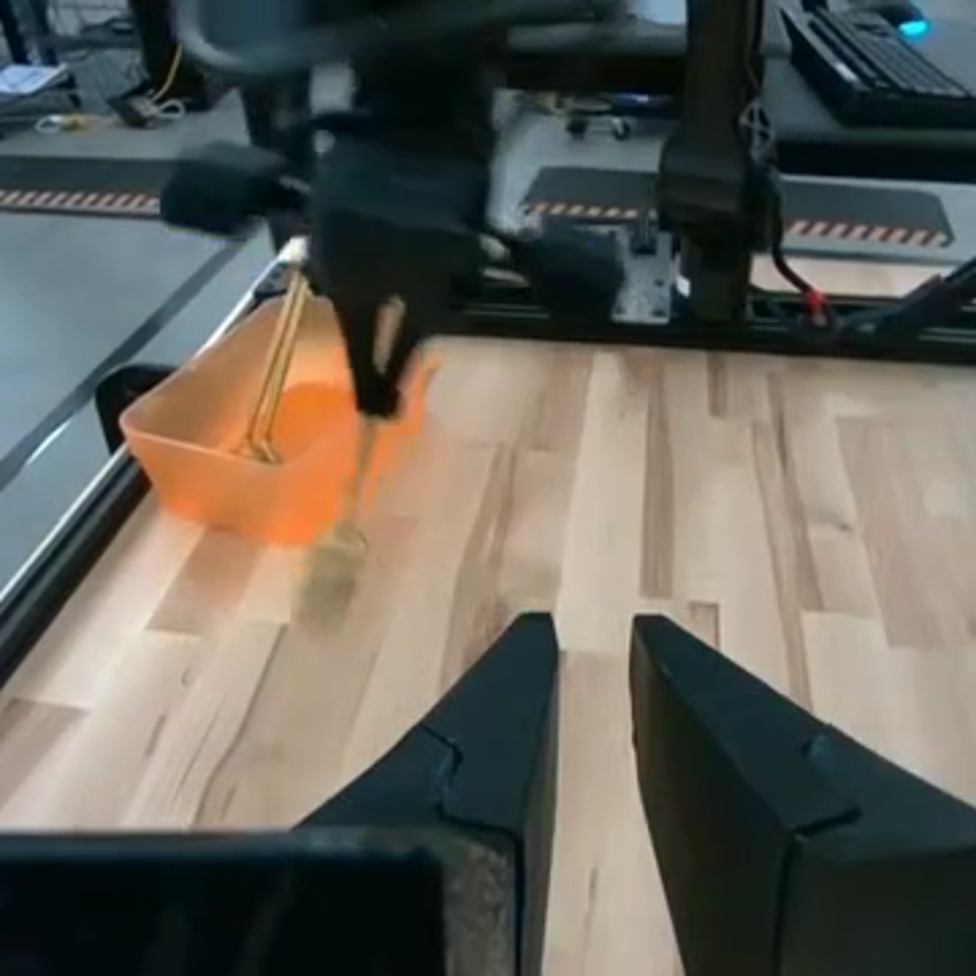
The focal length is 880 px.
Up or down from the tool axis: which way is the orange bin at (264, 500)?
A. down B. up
A
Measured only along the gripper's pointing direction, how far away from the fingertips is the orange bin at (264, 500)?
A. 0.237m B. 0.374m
B
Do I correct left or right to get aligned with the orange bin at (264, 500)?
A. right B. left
B
